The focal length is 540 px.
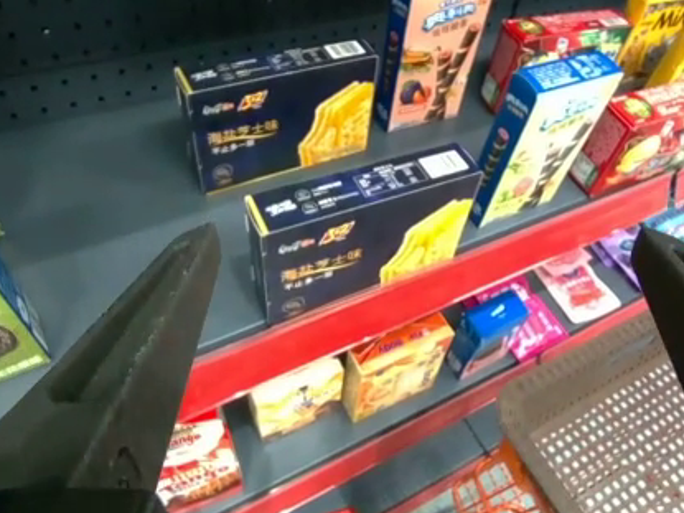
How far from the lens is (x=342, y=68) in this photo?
1.524 ft

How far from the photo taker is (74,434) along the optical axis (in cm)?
7.1

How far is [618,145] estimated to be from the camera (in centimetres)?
46.9

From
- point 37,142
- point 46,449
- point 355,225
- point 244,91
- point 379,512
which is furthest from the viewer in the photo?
point 379,512

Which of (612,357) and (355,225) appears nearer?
(355,225)

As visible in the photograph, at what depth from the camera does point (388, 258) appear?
0.406 m

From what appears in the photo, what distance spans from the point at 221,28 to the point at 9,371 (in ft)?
1.265

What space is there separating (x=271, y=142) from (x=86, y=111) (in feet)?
0.702

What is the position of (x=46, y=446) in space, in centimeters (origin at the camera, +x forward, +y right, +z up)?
(6.9, -3.6, -2.3)

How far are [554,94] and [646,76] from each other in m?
0.378

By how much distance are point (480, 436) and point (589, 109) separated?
1.136 meters

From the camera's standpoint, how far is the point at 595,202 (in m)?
0.517

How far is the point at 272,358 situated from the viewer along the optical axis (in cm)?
42.3

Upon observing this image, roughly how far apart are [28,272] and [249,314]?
17.5cm

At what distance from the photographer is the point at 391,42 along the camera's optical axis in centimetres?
50.0

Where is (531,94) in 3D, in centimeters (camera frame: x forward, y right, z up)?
(37.1, 13.4, 11.5)

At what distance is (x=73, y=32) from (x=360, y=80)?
0.876 ft

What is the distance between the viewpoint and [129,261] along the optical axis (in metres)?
0.448

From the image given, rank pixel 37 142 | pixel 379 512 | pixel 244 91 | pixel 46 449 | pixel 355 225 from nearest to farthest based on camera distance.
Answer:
pixel 46 449, pixel 355 225, pixel 244 91, pixel 37 142, pixel 379 512

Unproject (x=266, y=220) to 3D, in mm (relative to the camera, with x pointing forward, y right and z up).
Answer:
(333, -46, 22)

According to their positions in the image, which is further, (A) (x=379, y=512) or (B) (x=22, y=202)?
(A) (x=379, y=512)

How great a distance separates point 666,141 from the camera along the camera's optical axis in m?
0.493

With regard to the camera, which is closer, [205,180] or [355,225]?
[355,225]
